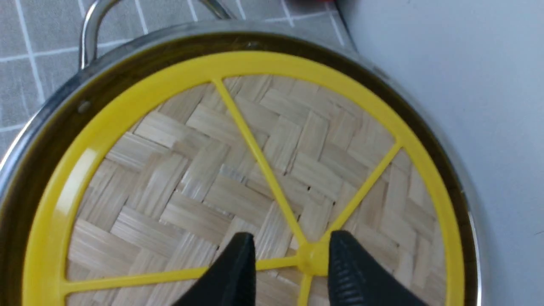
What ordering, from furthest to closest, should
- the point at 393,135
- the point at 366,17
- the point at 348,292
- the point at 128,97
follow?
the point at 366,17, the point at 393,135, the point at 128,97, the point at 348,292

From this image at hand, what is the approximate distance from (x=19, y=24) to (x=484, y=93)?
0.319 metres

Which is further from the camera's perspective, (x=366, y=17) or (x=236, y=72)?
(x=366, y=17)

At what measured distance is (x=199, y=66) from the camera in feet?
0.671

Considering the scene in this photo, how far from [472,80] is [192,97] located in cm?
19.0

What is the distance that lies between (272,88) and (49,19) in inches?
6.85

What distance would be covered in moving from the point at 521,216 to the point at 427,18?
154 mm

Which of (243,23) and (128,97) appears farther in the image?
(243,23)

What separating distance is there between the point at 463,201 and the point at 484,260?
39 mm

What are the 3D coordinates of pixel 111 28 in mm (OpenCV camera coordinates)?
(-123, -96, 283)

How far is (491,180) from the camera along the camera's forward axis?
0.275m

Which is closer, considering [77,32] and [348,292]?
[348,292]

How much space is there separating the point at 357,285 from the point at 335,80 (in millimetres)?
169

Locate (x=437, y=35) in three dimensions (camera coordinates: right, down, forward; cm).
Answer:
(11.3, -9.0, 28.0)

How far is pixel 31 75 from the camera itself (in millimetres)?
257

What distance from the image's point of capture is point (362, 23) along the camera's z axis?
0.345 metres

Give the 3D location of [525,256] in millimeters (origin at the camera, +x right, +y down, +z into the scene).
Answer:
(173, 68, 272)

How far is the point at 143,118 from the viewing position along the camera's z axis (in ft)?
0.613

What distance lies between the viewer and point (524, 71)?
0.232 m

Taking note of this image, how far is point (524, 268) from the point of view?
0.909ft

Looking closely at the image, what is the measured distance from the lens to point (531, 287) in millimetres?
276

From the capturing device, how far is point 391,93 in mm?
263

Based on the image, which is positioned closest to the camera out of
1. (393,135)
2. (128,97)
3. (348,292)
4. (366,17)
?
(348,292)
